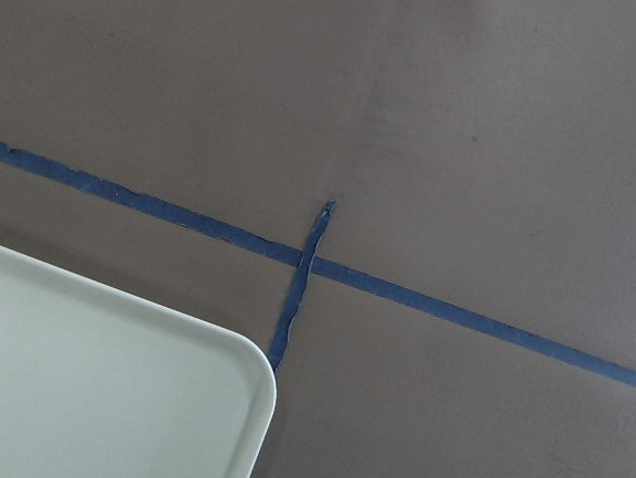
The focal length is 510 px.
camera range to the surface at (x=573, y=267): 33.8 cm
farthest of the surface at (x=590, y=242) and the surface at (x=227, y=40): the surface at (x=590, y=242)
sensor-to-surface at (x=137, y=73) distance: 28.2 cm
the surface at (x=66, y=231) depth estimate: 26.6 cm
